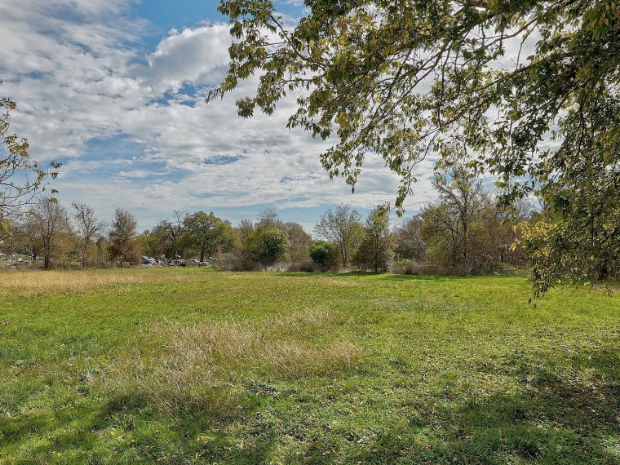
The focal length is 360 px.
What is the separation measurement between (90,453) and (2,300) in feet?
47.8

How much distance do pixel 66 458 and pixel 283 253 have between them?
122 ft

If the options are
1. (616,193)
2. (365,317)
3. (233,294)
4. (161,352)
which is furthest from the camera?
(233,294)

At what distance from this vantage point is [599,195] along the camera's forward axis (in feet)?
18.6

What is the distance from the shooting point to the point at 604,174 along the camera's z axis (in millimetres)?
6114

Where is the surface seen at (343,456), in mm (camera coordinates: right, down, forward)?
(355, 2561, 4031)

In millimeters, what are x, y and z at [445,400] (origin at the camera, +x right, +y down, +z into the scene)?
(1992, 2574, 5671)

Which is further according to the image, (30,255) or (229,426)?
(30,255)

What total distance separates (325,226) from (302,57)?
3113cm

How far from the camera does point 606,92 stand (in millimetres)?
5385

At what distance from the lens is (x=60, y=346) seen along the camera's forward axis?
7.45 m

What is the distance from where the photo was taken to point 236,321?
10787 millimetres

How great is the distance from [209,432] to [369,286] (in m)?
16.7

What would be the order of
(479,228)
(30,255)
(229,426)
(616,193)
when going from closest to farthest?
(229,426)
(616,193)
(479,228)
(30,255)

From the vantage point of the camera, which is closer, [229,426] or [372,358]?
[229,426]

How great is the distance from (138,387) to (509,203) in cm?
628

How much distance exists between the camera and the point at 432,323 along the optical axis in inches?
427

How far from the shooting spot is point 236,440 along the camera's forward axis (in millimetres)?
4201

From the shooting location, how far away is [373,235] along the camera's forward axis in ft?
104

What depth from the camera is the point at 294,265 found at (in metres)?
37.4

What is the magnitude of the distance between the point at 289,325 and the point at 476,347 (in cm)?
454

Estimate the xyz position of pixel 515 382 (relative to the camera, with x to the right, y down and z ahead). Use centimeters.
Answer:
(341, 258, 656)
